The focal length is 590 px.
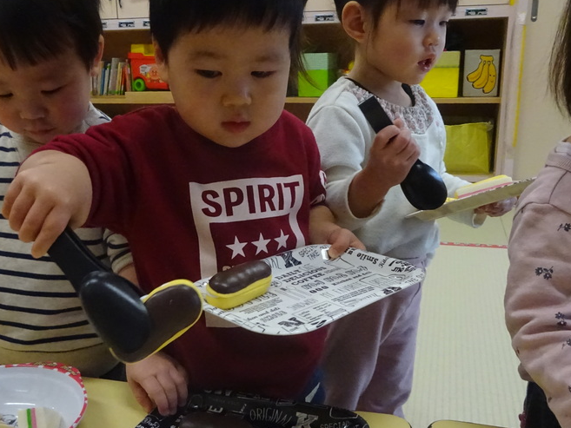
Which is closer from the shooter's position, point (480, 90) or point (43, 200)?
point (43, 200)

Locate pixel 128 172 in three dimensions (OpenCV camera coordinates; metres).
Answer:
(-0.16, -0.04, 0.59)

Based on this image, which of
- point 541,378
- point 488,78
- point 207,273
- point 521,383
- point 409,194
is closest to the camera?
point 541,378

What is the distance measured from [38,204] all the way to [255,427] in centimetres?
28

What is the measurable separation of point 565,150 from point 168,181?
15.7 inches

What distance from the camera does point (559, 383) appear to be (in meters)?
0.50

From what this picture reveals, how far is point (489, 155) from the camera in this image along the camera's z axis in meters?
2.64

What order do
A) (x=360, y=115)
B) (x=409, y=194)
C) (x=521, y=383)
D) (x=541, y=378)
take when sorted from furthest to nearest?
(x=521, y=383) → (x=360, y=115) → (x=409, y=194) → (x=541, y=378)

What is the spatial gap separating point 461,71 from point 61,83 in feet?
6.91

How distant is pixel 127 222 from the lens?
2.01 ft

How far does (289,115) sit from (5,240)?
0.39m

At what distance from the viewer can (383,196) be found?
749mm

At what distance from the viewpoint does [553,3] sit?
2.54m

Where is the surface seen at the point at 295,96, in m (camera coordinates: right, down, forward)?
(0.04, -0.52, 2.67)

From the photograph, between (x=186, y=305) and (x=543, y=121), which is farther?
(x=543, y=121)

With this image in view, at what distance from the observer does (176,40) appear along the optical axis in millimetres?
561

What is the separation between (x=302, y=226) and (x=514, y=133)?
2.12m

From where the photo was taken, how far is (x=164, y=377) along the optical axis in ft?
1.90

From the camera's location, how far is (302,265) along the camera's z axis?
62 cm

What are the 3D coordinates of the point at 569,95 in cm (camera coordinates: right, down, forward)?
(28, -12, 60)

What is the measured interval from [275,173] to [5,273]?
1.20 feet

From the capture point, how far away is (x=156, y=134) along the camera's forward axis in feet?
2.03
